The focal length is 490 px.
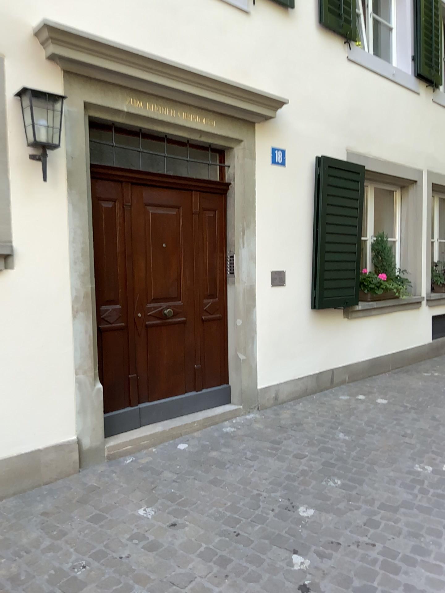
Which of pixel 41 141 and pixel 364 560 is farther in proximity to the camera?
pixel 41 141

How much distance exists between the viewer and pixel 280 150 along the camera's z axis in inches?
182

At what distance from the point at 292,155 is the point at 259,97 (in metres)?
0.78

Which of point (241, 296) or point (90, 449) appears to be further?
point (241, 296)

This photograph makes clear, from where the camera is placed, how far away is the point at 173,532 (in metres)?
2.58

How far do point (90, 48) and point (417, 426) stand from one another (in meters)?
3.73

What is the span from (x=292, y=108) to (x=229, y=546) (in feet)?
12.6

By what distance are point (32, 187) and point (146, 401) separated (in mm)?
1828

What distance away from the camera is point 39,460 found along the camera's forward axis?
309 centimetres

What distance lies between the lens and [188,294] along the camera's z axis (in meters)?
4.17

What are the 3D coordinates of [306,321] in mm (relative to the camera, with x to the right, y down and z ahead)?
(834, 275, 4992)

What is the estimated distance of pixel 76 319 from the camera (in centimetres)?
329

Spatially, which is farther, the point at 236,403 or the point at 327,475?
the point at 236,403

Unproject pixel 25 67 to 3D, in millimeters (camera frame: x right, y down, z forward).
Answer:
(-1202, -1383, 2998)

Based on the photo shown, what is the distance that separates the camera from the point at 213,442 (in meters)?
3.74

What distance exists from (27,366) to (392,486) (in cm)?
238

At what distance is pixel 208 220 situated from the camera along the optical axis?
427 centimetres

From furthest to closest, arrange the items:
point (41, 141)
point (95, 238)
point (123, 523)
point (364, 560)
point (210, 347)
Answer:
point (210, 347)
point (95, 238)
point (41, 141)
point (123, 523)
point (364, 560)

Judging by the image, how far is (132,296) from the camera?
377cm

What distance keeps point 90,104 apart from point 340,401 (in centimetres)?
337

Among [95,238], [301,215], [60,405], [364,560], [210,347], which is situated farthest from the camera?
[301,215]

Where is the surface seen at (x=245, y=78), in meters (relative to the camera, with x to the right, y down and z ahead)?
(0.19, -1.83, 4.19)

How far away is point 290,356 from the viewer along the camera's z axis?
4840mm
